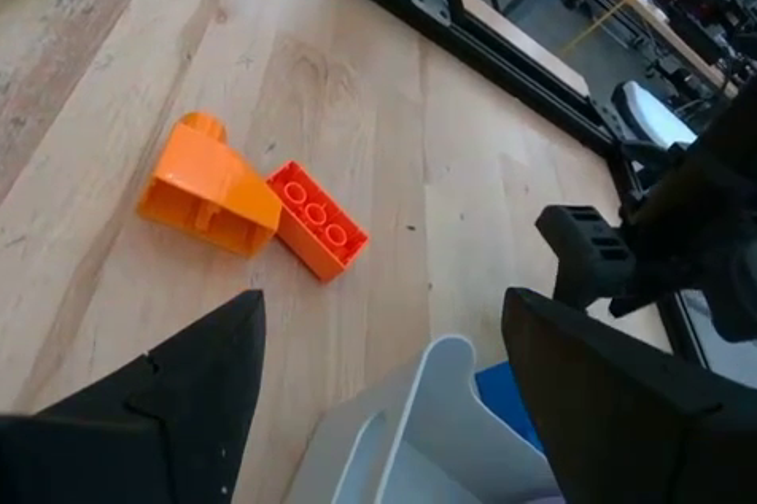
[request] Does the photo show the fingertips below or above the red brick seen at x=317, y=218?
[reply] Below
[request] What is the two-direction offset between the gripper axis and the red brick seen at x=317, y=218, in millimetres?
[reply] Left 20 mm / down 44 mm
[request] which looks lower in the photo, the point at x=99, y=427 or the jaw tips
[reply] The point at x=99, y=427
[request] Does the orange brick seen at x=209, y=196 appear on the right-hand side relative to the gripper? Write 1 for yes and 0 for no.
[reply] 0
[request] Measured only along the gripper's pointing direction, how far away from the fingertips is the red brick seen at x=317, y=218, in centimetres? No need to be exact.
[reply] 17 cm
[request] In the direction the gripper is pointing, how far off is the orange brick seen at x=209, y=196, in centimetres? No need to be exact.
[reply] 13 cm
